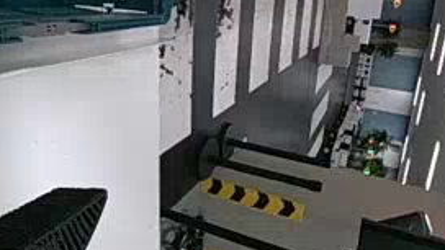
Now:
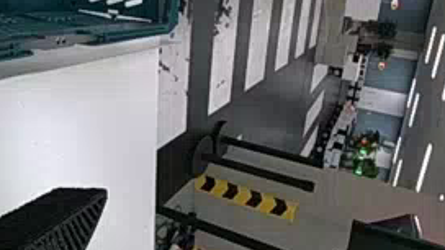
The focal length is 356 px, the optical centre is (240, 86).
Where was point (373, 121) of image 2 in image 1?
[380, 121]
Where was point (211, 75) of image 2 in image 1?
[215, 78]
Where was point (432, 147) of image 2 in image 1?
[440, 145]
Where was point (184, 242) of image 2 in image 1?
[192, 246]
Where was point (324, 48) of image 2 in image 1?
[328, 48]
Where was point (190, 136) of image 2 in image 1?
[195, 138]
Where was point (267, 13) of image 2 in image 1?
[269, 14]
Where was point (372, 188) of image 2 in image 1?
[380, 187]
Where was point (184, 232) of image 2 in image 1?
[192, 236]
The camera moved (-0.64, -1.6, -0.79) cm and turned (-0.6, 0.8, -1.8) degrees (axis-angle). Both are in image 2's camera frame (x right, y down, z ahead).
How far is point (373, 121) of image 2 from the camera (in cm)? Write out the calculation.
In image 1: (380, 121)
Lens distortion: small
Without the rotation = (380, 121) rotated by (0.6, -0.8, 1.8) degrees = (373, 121)
Shift in x = 373 - 373 = 0 px, too small to triangulate
Estimated depth: about 1583.1 cm
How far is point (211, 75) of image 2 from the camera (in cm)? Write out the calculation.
In image 1: (215, 78)
Lens distortion: small
Without the rotation = (215, 78) rotated by (0.6, -0.8, 1.8) degrees = (210, 73)
Shift in y = 73 - 75 = -2 px, too small to triangulate
Estimated depth: about 267.8 cm
